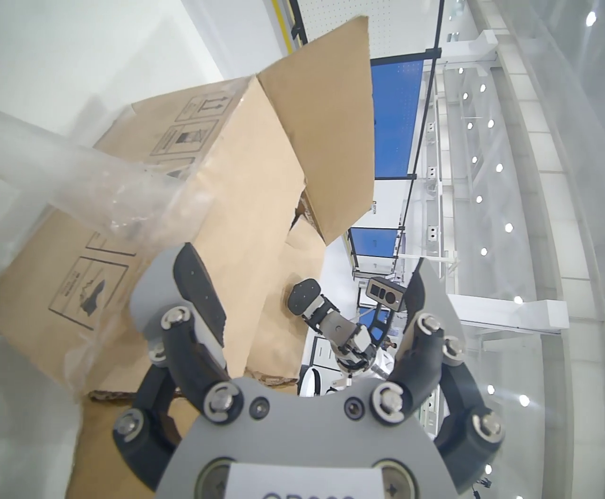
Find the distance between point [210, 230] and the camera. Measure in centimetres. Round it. ~15 centimetres
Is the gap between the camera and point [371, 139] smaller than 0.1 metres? no
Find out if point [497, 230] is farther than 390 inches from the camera no
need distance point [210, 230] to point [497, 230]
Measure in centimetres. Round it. ~704 centimetres
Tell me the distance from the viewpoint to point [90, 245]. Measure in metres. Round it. ~0.12 metres
